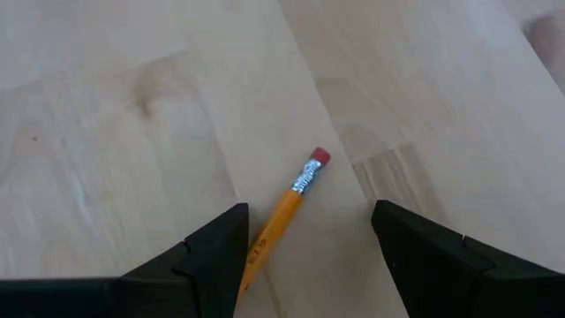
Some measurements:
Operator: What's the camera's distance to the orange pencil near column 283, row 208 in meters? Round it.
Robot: 0.07
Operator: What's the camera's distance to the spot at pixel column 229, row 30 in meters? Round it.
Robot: 0.08
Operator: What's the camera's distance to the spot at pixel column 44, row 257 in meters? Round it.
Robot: 0.07
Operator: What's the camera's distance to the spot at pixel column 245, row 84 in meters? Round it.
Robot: 0.08
